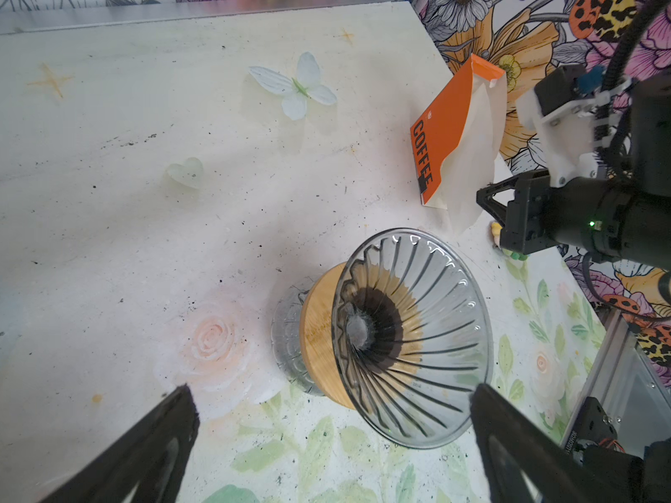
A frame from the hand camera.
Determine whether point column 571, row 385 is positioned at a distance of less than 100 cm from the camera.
Yes
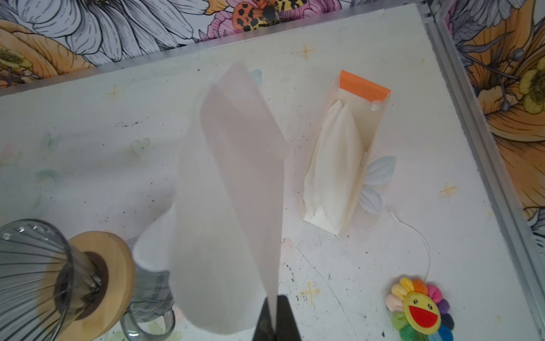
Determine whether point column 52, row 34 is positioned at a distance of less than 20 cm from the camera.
No
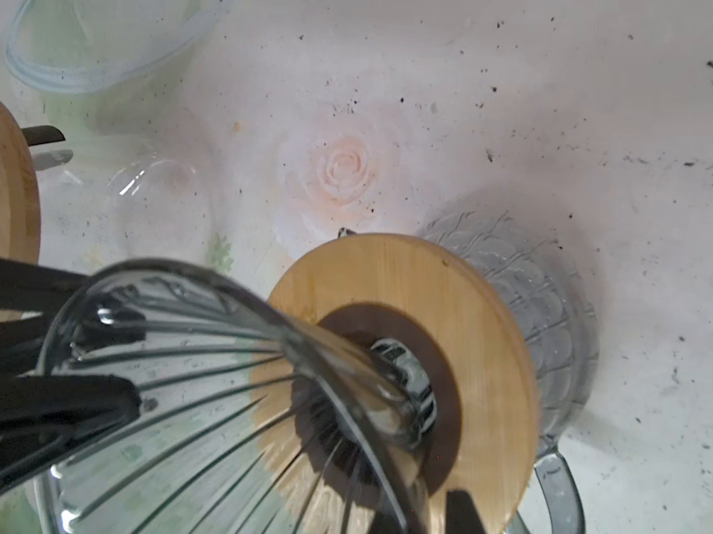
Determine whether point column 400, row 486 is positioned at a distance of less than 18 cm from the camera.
Yes
